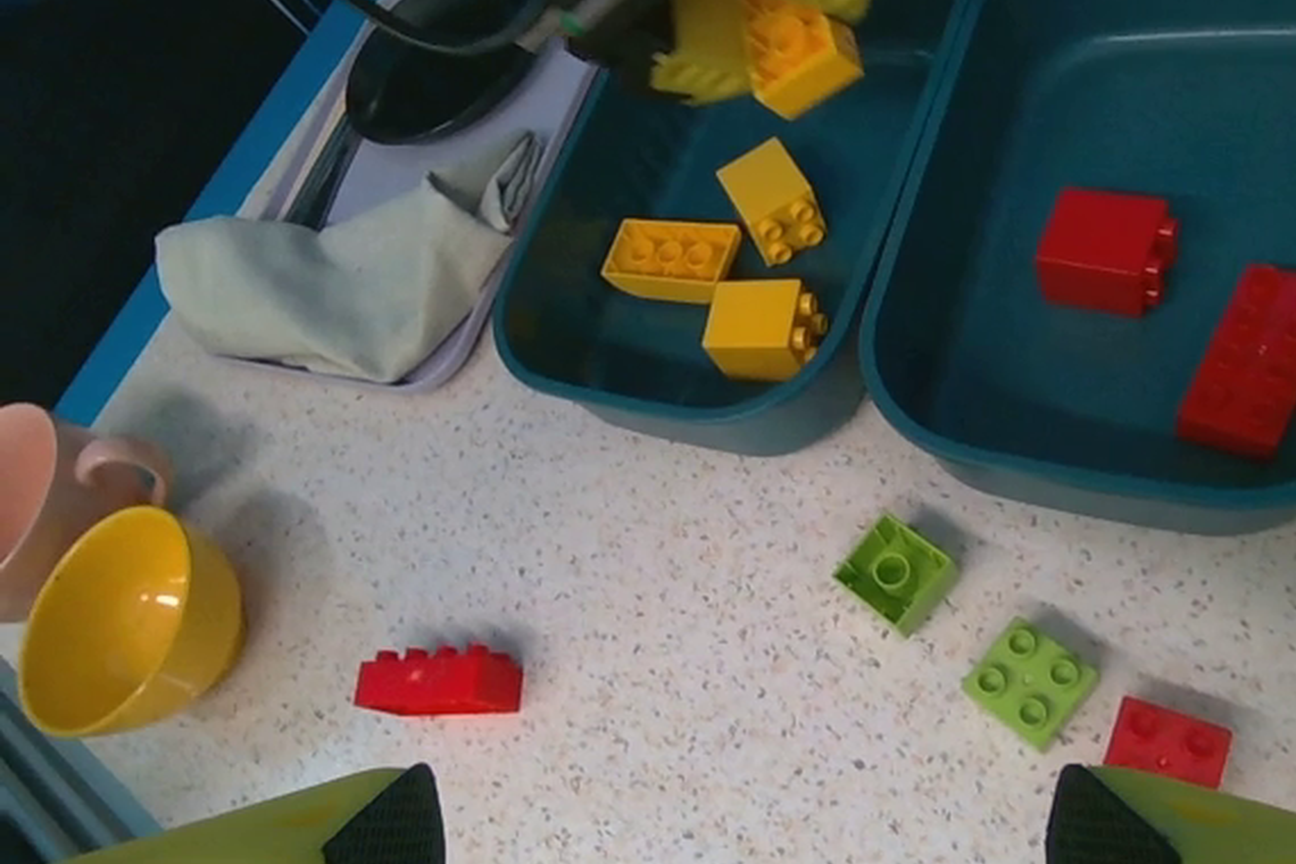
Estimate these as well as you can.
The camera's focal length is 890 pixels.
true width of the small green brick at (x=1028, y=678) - 3.2 cm.
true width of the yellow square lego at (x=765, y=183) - 3.1 cm.
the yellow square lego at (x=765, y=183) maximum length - 4.9 cm.
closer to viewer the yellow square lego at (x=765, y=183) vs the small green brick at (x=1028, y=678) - The small green brick.
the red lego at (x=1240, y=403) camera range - 29.5 cm.
